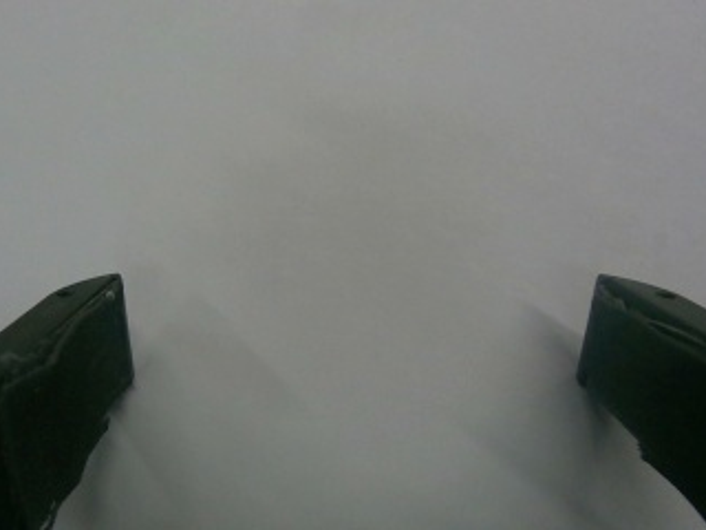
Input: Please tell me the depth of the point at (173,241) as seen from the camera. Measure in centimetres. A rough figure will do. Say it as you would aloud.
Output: twelve centimetres
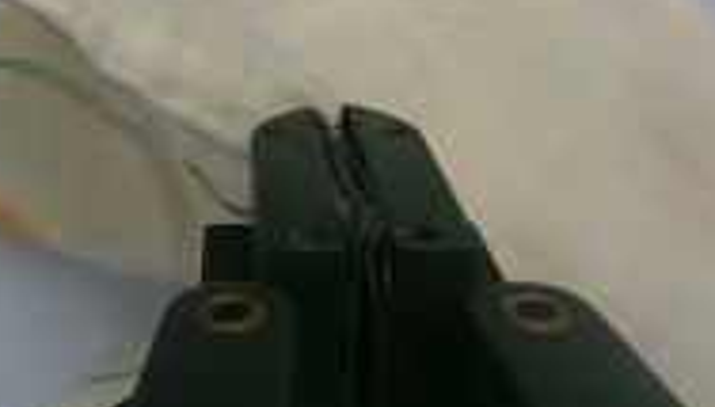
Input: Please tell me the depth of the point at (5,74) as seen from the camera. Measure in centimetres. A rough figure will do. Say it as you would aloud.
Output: seventeen centimetres
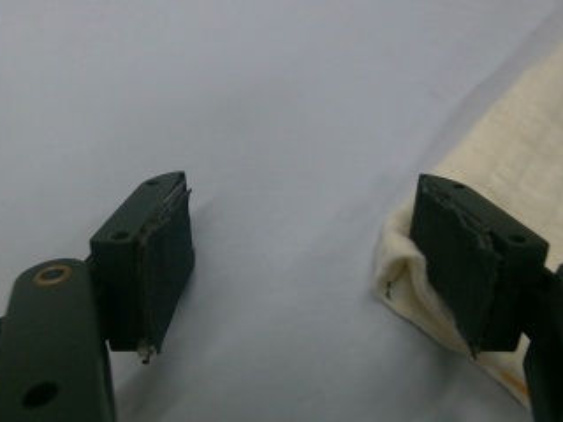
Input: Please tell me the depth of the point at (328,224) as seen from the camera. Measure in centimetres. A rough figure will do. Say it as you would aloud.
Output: eleven centimetres
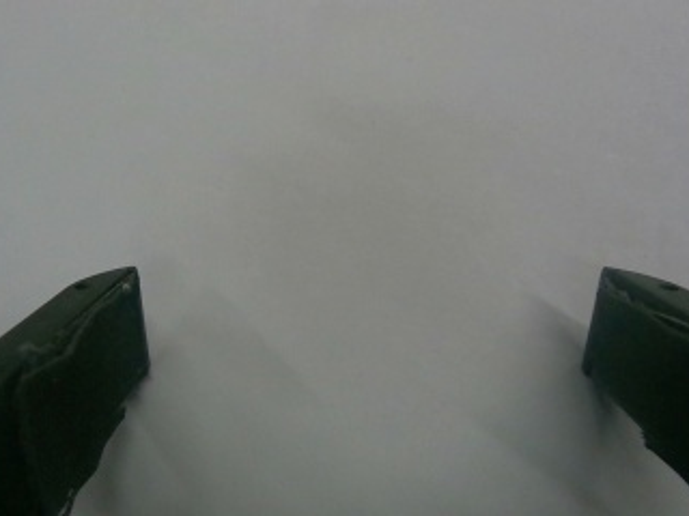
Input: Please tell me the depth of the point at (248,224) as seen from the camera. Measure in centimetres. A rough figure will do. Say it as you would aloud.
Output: twelve centimetres
